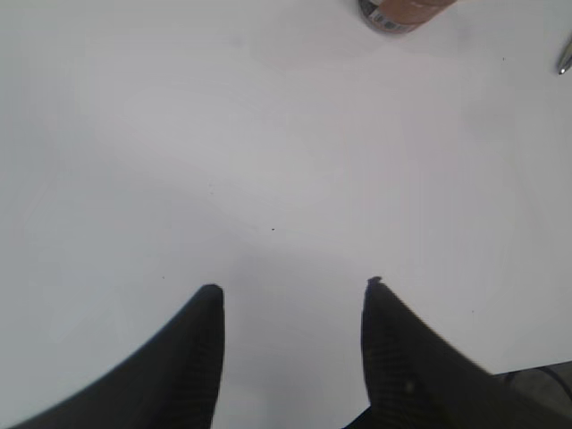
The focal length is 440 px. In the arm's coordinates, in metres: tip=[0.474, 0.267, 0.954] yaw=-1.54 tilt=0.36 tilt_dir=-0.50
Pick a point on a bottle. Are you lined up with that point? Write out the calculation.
Bottle: pixel (399, 17)
Where the gripper would land: (240, 232)
Offset right in the picture: about 0.096 m
Offset up in the picture: about 0.135 m
Picture right, in the arm's axes = (cos(yaw), sin(yaw)) = (cos(-1.54), sin(-1.54)) = (0.031, -1.000)
Picture up, in the arm's axes = (-sin(yaw), cos(yaw)) = (1.000, 0.031)
Move = offset right * picture right + offset up * picture up = 0.096 * (0.031, -1.000) + 0.135 * (1.000, 0.031) = (0.138, -0.092) m
New position = tip + move = (0.474, 0.267) + (0.138, -0.092) = (0.612, 0.175) m
Length of the move = sqrt(0.138^2 + (-0.092)^2) = 0.166 m
Lined up (within 0.02 m)? 0.166 >= 0.02, so no
